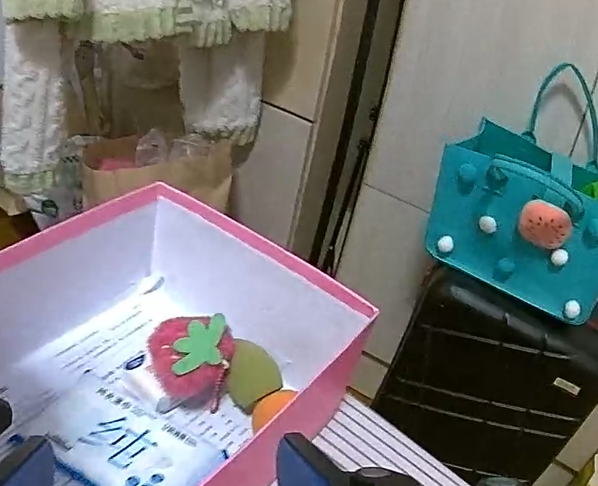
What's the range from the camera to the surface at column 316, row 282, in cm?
Somewhere near 39.7 centimeters.
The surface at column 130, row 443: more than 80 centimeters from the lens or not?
No
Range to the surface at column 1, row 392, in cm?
The depth is 36.5 centimeters.
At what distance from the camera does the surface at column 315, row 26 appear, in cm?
About 116.4 centimeters from the camera.
